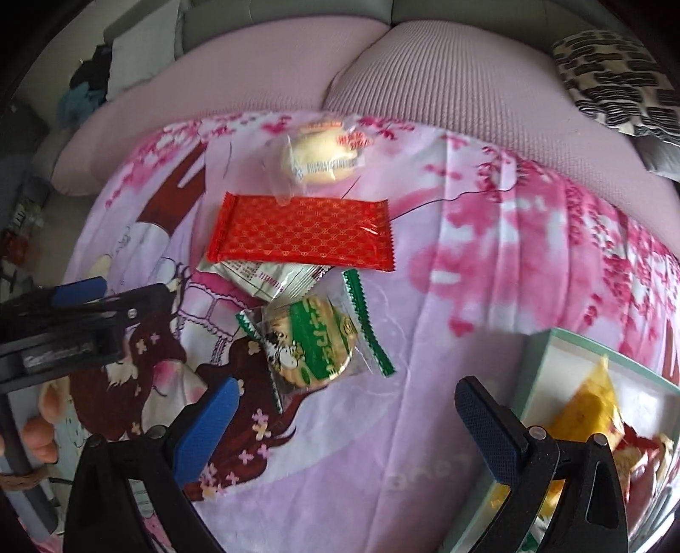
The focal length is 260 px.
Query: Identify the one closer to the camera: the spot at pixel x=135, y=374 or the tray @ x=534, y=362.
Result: tray @ x=534, y=362
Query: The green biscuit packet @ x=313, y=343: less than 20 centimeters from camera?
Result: yes
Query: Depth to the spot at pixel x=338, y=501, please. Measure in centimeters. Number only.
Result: 13.3
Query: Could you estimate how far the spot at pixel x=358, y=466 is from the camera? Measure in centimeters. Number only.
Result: 13.9
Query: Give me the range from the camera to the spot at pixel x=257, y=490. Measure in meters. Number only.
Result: 0.140
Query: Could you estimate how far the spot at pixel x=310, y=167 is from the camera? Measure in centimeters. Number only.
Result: 15.8
